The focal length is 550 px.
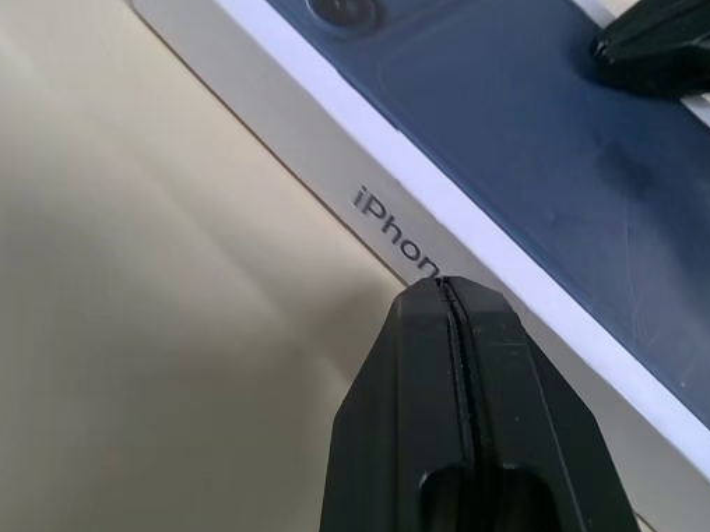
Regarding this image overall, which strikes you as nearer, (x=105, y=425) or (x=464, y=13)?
(x=105, y=425)

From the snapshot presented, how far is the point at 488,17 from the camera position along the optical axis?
127 millimetres

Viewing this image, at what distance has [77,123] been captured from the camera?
0.115 m

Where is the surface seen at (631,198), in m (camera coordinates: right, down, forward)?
(0.061, -0.015, 0.116)

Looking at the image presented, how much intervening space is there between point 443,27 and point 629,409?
89mm

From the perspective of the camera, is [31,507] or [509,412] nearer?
[509,412]

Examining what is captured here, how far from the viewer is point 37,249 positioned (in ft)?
0.329

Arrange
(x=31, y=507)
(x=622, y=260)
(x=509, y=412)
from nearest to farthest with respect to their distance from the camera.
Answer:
(x=509, y=412), (x=31, y=507), (x=622, y=260)

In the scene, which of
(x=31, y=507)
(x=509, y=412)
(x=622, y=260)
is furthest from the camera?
(x=622, y=260)

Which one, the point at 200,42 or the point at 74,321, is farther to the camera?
the point at 200,42

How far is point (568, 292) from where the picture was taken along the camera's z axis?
0.100 metres

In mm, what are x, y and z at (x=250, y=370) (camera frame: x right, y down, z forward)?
(-19, 19, 103)

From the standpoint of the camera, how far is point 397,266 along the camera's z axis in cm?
11.9

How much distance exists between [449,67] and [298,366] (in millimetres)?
70

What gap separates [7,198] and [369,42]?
0.247ft

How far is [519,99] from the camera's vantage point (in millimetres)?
120

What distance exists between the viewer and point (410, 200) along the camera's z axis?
0.337 feet

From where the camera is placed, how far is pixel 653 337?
101mm

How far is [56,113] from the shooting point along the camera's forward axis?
4.52 inches

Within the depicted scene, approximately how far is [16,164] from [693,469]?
5.33 inches

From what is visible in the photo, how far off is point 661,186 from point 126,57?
127 millimetres

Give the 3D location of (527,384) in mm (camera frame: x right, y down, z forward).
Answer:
(21, 14, 65)

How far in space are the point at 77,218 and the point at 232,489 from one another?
5.7 cm
